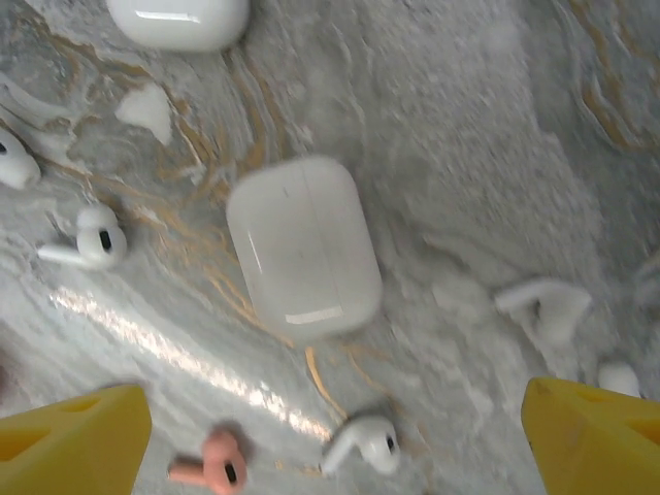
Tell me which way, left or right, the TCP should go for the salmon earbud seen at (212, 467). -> left
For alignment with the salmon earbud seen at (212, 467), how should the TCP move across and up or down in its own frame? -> 45 millimeters to the left and 65 millimeters down
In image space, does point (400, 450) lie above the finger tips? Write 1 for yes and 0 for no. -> 0
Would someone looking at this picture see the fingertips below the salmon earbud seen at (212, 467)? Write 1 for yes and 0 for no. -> 0
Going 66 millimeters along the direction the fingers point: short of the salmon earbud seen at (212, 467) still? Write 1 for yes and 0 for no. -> 0
